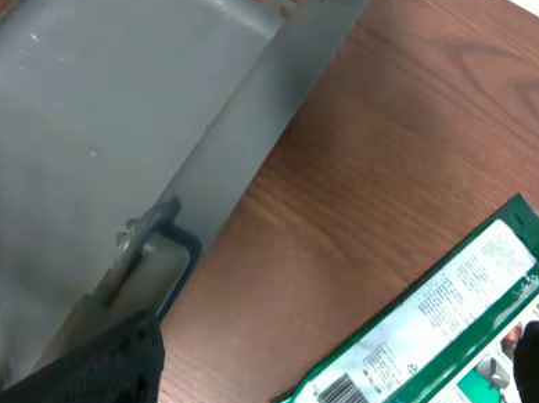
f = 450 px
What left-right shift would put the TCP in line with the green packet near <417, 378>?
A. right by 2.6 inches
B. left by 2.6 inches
A. right by 2.6 inches

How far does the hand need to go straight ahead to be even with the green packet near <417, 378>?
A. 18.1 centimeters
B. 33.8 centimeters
A. 18.1 centimeters

